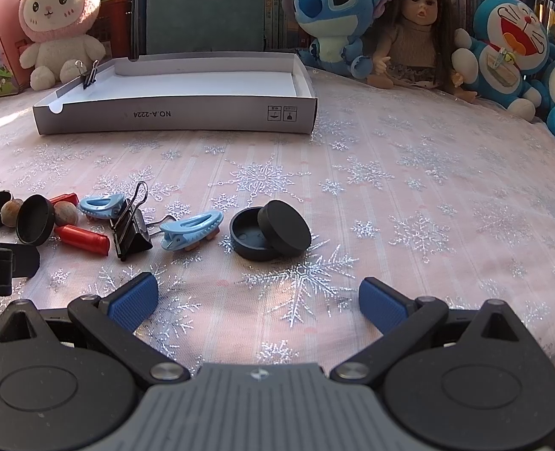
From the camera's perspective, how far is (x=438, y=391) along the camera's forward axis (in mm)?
49

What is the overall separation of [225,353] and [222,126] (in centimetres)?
21.1

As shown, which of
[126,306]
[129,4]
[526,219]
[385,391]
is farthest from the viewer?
[129,4]

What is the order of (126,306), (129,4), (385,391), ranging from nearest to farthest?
(385,391)
(126,306)
(129,4)

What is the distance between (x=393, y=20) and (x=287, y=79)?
8.84 inches

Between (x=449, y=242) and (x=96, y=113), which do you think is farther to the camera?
(x=96, y=113)

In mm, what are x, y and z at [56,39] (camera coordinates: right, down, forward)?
(-387, -322, 386)

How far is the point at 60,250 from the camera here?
6.27 inches

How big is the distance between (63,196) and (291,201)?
159 millimetres

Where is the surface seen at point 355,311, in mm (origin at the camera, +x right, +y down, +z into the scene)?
(39, 43, 150)

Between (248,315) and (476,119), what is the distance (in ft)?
1.442

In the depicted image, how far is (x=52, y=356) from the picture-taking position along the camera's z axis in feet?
0.171

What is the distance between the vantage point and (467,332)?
0.225 ft

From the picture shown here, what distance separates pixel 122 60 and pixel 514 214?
0.562 meters

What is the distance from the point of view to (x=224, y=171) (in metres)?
0.233

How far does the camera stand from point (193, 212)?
0.645ft

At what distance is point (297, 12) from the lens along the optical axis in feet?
1.415

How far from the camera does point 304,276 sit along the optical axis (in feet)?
0.543

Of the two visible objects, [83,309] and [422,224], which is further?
[422,224]

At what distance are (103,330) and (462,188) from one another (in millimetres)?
275

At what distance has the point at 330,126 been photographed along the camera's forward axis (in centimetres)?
30.9

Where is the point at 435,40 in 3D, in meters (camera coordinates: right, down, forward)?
(0.282, -0.315, 0.436)

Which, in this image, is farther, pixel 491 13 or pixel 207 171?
pixel 491 13
